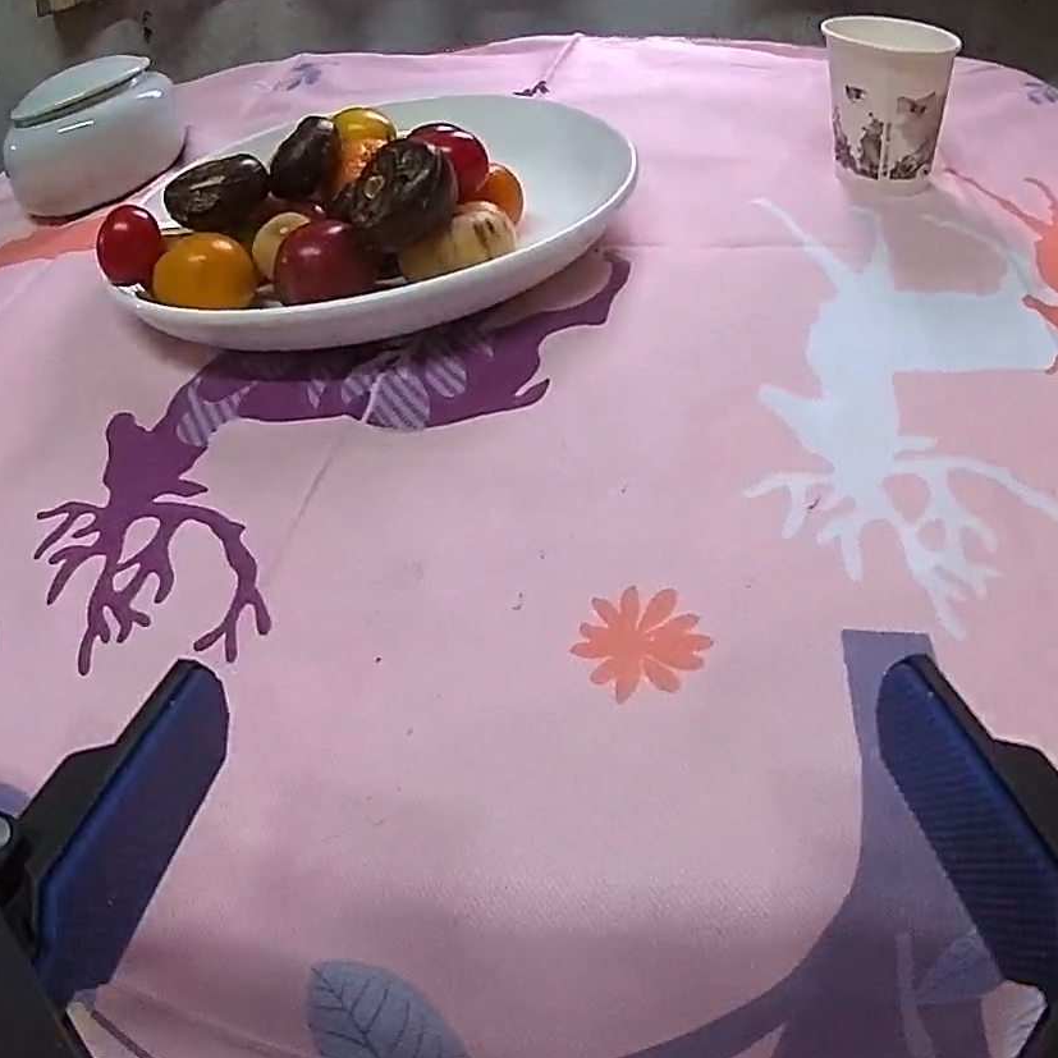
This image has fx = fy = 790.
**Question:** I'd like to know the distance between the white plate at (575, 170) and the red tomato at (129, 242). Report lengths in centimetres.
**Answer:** 21.2 cm

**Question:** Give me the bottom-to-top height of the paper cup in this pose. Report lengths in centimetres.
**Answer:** 8.1 cm

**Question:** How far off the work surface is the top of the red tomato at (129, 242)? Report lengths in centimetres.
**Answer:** 5.6 cm

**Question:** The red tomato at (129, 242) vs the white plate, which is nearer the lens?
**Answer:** the red tomato

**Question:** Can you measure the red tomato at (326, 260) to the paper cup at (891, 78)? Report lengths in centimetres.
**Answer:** 26.9 cm

